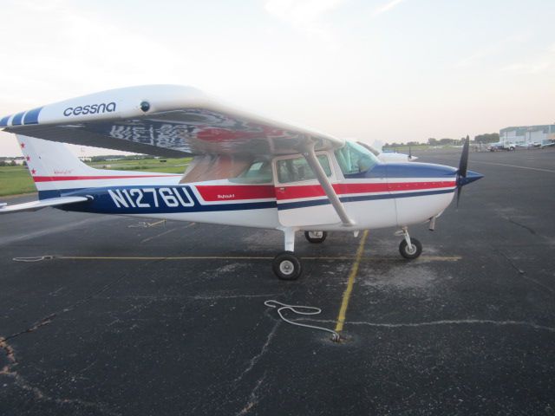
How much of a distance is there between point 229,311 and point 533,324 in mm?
3527

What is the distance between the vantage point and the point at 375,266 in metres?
6.05

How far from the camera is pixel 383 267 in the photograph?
599cm

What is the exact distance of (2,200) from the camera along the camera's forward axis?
59.1ft

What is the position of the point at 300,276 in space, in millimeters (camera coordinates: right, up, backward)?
(378, -1133, -5730)

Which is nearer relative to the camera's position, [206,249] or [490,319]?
[490,319]

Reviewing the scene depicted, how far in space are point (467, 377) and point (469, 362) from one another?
0.23 meters

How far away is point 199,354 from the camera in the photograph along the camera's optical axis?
3621 millimetres

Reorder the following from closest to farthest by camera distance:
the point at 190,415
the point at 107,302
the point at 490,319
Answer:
1. the point at 190,415
2. the point at 490,319
3. the point at 107,302

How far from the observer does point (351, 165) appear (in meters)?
5.92

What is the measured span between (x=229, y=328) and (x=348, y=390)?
1.68 meters

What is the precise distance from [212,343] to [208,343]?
0.16ft

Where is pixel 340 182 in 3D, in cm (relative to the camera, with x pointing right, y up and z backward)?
(106, 43, -588)

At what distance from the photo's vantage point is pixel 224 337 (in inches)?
155

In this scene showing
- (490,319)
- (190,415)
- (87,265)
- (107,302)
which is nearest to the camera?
(190,415)

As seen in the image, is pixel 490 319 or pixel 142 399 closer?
pixel 142 399

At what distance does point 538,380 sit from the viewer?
2.91m

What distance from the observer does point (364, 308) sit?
14.6ft

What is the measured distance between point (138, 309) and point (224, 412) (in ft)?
8.55

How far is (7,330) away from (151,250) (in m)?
3.77

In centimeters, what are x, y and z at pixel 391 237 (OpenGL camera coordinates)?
(262, -69, -800)

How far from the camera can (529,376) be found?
9.76 ft

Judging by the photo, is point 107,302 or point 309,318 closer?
point 309,318
